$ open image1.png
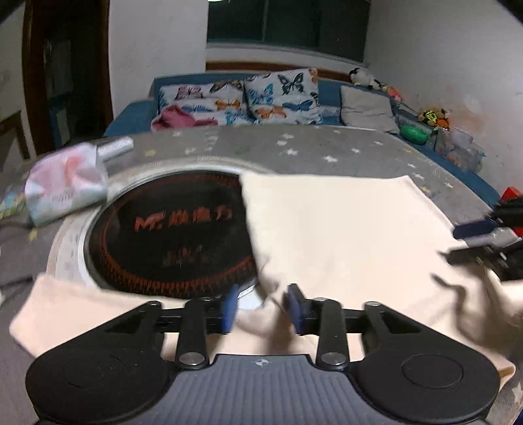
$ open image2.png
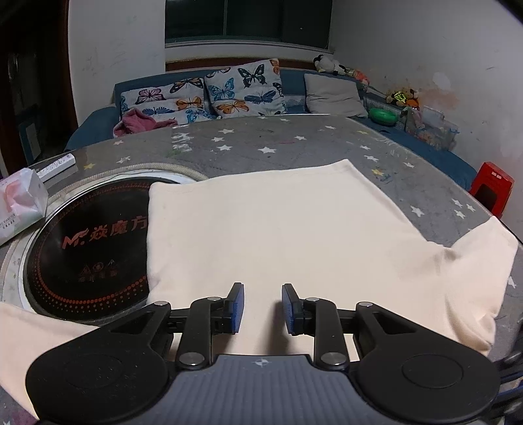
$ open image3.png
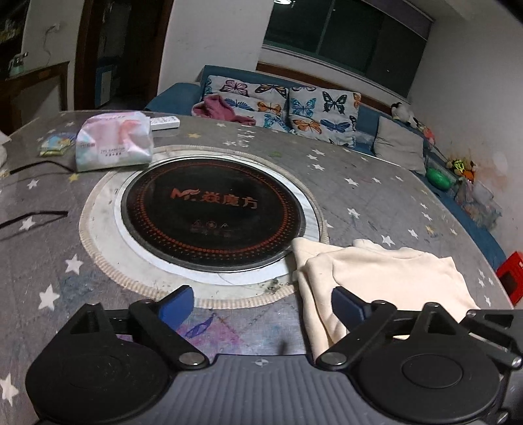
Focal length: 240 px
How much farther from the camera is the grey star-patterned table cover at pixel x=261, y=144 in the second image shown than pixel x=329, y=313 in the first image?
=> 315 mm
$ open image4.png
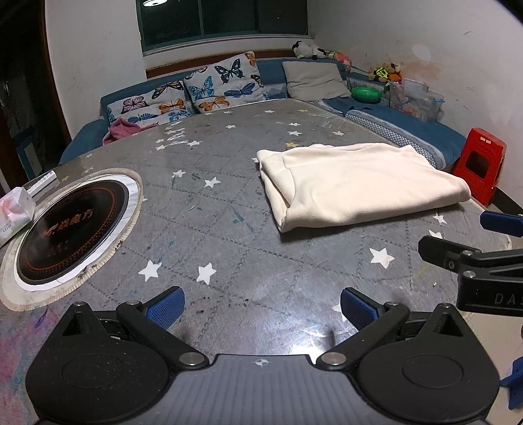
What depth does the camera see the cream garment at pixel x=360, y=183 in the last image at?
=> 262 mm
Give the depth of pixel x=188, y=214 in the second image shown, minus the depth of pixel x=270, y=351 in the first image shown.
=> 93 mm
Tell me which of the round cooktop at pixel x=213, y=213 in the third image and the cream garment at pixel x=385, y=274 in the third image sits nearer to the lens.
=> The cream garment
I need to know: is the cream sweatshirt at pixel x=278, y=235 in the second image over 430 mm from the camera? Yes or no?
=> No
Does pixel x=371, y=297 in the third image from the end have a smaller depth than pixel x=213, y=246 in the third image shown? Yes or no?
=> Yes
